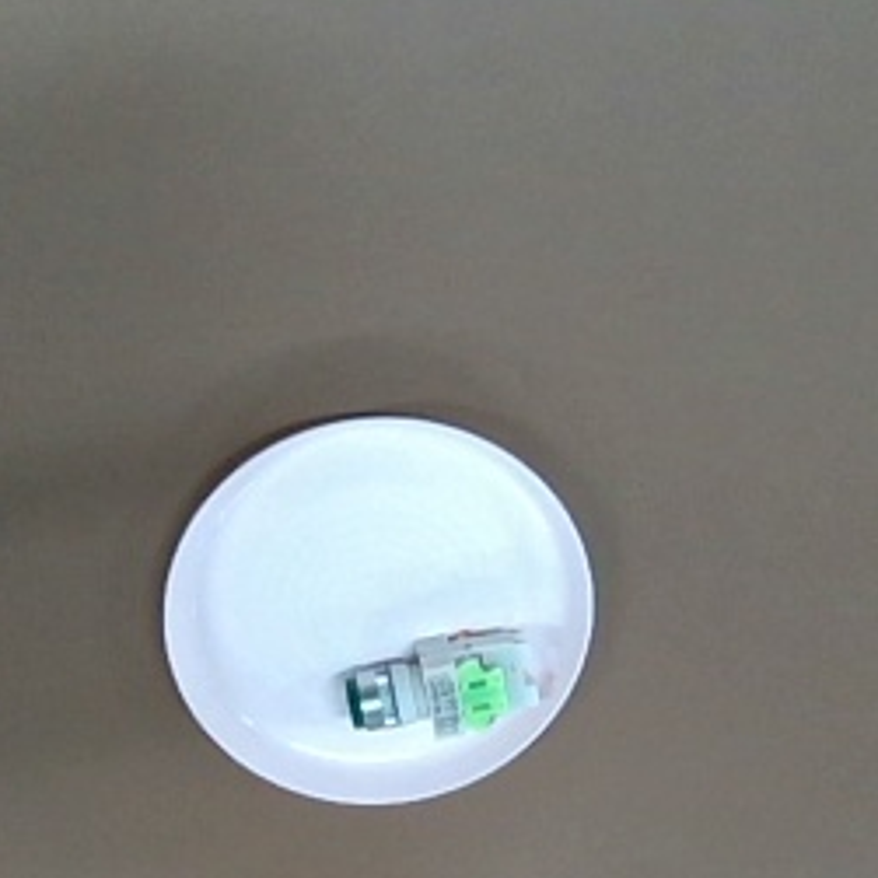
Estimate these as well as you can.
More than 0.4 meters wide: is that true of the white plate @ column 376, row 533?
No
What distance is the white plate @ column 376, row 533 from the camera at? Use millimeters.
About 578 millimeters from the camera.
